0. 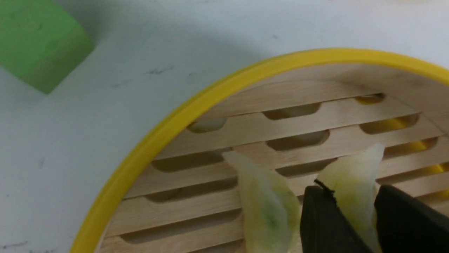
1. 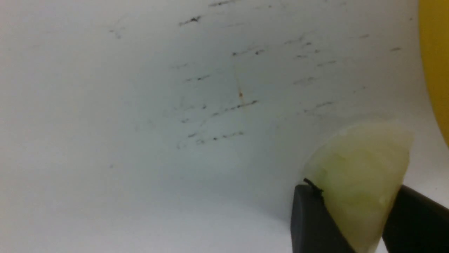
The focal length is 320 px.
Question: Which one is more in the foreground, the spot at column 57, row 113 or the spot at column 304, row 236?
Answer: The spot at column 304, row 236.

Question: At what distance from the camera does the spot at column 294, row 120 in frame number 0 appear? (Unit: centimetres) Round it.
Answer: Approximately 16cm.

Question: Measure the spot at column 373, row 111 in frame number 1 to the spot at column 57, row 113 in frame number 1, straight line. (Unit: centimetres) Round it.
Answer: Approximately 12cm.

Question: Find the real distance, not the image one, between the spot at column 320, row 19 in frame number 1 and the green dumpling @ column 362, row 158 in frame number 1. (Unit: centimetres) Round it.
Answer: Approximately 5cm.

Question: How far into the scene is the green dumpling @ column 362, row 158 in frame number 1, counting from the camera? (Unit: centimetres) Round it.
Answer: Approximately 12cm.

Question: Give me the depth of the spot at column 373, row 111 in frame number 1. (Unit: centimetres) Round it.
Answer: Approximately 12cm.

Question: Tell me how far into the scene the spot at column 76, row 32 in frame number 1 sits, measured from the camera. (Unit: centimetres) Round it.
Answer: Approximately 11cm.

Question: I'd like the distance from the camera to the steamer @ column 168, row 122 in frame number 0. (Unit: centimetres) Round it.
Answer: Approximately 12cm.

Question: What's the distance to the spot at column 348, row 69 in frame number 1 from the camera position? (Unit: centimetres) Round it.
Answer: Approximately 12cm.

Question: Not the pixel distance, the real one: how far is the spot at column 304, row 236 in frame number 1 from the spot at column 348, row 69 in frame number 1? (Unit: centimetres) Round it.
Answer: Approximately 7cm.

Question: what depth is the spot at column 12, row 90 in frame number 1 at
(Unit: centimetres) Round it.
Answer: Approximately 11cm.

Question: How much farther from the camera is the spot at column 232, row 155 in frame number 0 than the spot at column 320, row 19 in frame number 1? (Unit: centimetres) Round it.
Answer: 3cm.

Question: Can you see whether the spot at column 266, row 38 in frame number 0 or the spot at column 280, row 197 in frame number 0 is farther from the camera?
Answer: The spot at column 266, row 38 in frame number 0.

